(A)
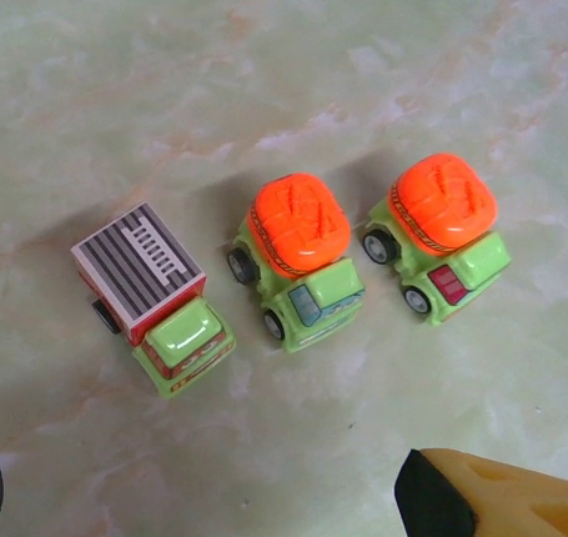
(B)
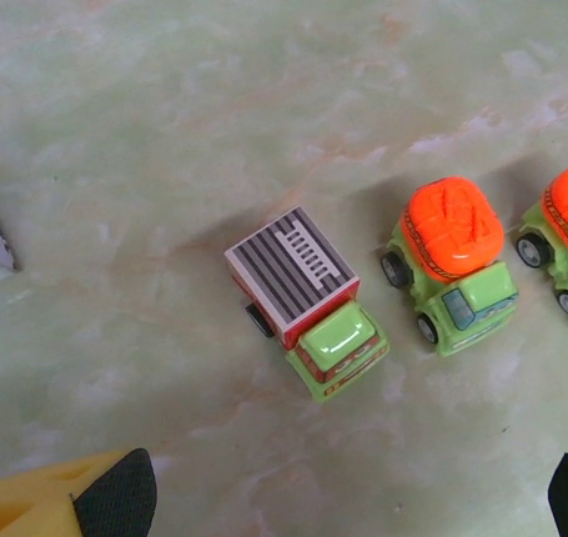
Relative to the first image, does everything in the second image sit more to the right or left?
right

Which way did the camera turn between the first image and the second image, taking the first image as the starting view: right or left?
left

